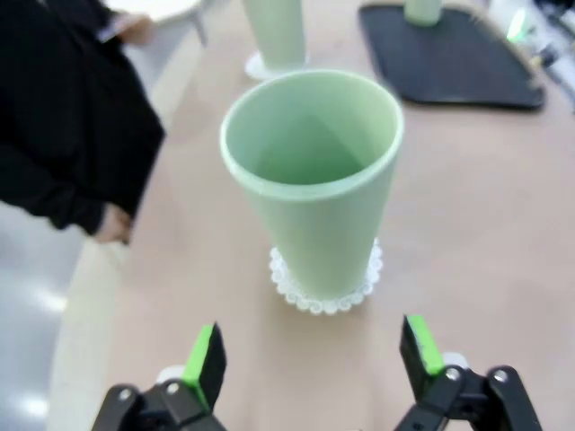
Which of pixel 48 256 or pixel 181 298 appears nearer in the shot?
pixel 181 298

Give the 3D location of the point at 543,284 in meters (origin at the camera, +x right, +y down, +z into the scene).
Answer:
(0.237, 0.058, 0.233)

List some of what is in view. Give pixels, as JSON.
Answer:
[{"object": "cup", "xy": [314, 180]}]

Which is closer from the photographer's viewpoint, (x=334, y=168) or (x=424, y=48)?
(x=334, y=168)

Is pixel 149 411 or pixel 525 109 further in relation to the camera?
pixel 525 109

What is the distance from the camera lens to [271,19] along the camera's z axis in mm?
364

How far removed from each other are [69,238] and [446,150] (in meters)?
1.864

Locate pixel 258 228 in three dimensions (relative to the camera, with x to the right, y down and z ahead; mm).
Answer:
(-28, 7, 315)

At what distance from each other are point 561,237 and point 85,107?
70.0 centimetres

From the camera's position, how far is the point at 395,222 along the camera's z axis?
0.964 feet

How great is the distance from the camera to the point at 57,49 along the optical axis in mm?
387

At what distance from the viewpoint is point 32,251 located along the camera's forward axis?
52.45 inches

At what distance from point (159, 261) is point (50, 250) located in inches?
62.97

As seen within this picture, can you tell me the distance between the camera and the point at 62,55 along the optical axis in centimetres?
39.8

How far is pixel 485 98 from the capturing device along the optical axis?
0.358 meters

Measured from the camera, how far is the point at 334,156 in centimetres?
20.9

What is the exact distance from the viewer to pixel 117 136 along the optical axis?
54.7 cm

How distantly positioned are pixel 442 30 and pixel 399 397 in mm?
576
